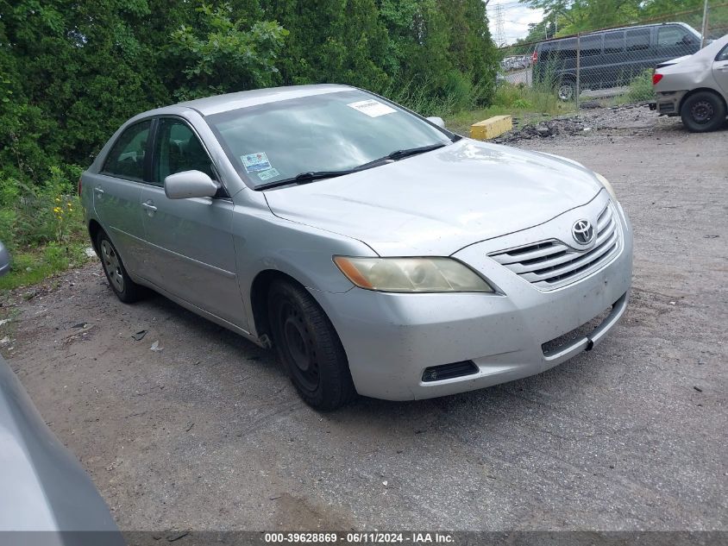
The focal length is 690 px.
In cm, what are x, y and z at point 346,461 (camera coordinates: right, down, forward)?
(-8, 88, 322)

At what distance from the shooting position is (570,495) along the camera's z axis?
9.11 feet

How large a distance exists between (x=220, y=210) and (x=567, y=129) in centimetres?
1016

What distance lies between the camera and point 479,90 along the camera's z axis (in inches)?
649

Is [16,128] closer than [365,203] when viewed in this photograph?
No

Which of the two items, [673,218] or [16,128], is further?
[16,128]

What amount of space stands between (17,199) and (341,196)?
5942 mm

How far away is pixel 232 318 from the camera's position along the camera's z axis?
412cm

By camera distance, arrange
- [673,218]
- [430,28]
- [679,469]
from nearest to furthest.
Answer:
1. [679,469]
2. [673,218]
3. [430,28]

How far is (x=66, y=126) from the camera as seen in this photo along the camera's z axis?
29.7 ft

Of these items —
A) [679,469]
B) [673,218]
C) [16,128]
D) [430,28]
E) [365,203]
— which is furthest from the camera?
[430,28]

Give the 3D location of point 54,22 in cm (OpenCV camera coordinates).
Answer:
(-391, -317, 868)

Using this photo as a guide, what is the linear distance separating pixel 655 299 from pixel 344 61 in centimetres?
912

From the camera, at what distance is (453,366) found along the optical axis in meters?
3.15

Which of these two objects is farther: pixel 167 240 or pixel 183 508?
pixel 167 240

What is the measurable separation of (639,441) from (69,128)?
8.30m

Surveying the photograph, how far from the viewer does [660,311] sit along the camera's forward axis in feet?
14.3

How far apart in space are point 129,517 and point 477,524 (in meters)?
1.52

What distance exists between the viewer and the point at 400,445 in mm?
3287

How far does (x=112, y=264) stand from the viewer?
19.3 ft

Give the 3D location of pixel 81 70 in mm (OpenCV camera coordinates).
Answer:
(-3742, -2685, 9091)

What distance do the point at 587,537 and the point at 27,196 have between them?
7.83m

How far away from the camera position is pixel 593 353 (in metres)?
3.92
